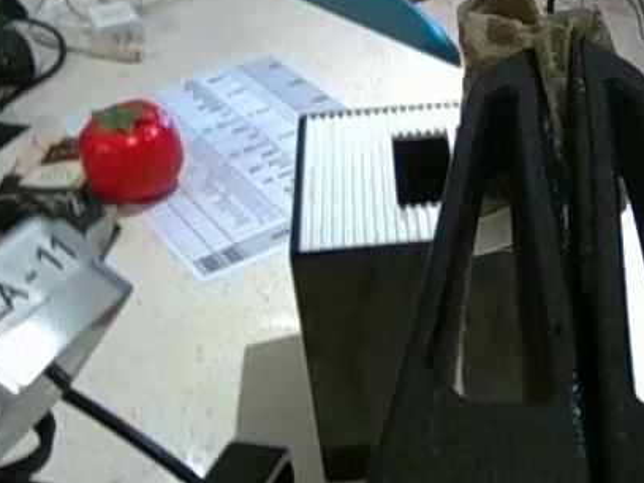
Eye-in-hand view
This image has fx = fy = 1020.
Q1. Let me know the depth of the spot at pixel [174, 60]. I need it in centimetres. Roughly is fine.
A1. 103 centimetres

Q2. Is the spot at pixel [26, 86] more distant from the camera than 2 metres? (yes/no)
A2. no

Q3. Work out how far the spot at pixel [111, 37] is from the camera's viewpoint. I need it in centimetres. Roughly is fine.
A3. 106 centimetres

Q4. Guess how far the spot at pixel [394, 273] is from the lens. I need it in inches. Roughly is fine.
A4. 19 inches

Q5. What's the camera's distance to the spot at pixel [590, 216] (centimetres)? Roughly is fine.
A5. 10 centimetres

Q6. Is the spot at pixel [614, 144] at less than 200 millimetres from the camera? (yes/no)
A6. yes

